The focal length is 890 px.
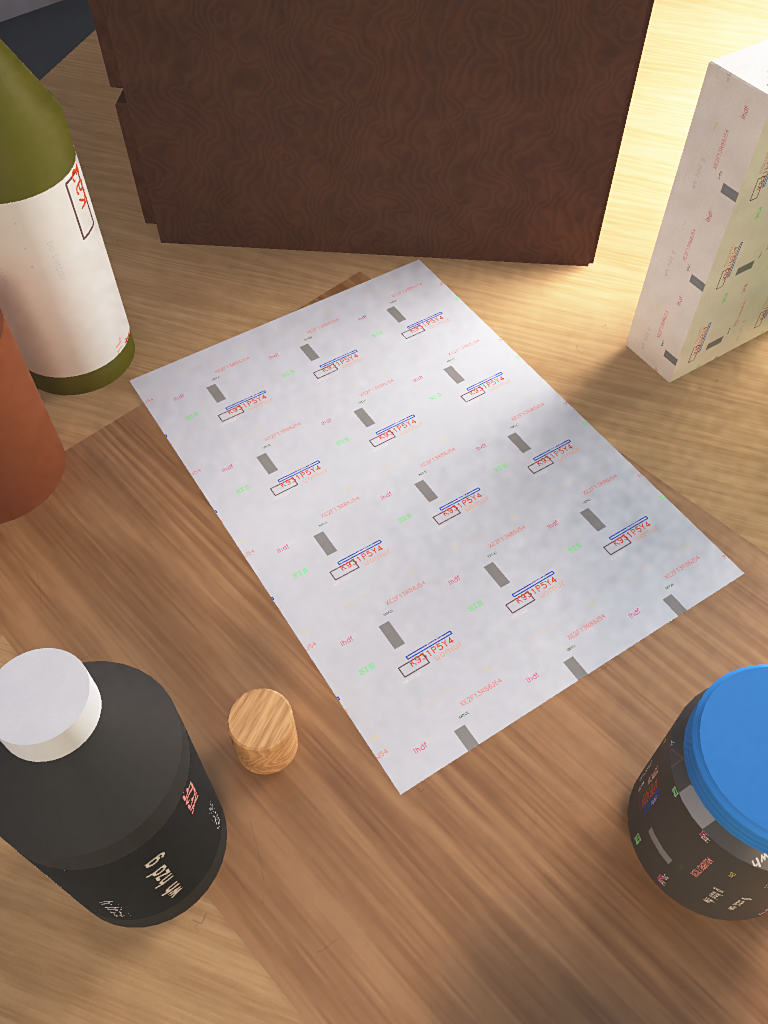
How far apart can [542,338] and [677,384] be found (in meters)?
0.086

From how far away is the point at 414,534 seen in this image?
1.535 feet

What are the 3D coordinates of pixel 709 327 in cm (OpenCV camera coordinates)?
(18.7, -10.6, 51.0)

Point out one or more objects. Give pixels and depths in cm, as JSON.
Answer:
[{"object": "cylinder", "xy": [263, 731], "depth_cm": 37.3}]

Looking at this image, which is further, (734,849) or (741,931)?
(741,931)

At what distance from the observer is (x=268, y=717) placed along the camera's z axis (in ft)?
1.236

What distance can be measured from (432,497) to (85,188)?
24.2 cm

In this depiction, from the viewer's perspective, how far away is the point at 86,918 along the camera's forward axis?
358mm

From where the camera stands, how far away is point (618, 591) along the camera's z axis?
0.447m

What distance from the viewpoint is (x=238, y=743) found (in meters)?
0.370

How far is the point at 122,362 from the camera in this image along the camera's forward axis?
533mm

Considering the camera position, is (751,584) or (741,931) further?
(751,584)

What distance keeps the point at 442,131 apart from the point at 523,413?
17.5 centimetres

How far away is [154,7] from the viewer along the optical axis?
485mm

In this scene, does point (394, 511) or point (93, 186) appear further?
point (93, 186)

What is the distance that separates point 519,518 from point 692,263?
164mm

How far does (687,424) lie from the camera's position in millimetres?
514

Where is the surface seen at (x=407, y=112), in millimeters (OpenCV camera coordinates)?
(14, -234, 520)
